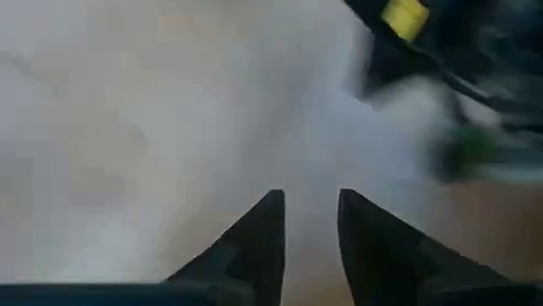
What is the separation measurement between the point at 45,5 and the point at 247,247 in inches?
9.73

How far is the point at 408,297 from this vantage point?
0.203ft

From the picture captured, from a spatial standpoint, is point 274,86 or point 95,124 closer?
point 95,124

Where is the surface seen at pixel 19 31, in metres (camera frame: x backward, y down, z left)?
(-0.226, -0.076, 0.157)

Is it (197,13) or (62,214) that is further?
(197,13)

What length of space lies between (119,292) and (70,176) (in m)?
0.246

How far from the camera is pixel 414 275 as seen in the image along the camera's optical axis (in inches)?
2.34

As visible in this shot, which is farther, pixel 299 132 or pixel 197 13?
pixel 299 132

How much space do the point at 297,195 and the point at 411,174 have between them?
0.742 feet

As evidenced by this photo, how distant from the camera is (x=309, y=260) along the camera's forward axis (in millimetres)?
428

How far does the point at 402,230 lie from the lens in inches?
3.00

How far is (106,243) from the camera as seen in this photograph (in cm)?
26.5

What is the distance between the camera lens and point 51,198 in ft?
0.789

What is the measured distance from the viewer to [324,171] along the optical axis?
1.459 feet

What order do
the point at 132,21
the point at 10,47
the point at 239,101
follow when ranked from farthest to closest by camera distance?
the point at 239,101 > the point at 132,21 > the point at 10,47

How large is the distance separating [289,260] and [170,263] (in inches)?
5.80

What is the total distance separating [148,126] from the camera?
28.6 centimetres

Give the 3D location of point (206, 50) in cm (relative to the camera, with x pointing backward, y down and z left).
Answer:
(-32.3, -9.2, 5.8)

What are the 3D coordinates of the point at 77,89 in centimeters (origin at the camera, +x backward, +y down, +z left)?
(-24.9, -4.4, 13.3)

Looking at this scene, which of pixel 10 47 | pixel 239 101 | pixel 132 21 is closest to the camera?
pixel 10 47

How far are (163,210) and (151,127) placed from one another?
0.223ft

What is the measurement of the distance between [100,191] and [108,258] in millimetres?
49

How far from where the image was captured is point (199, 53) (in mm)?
318
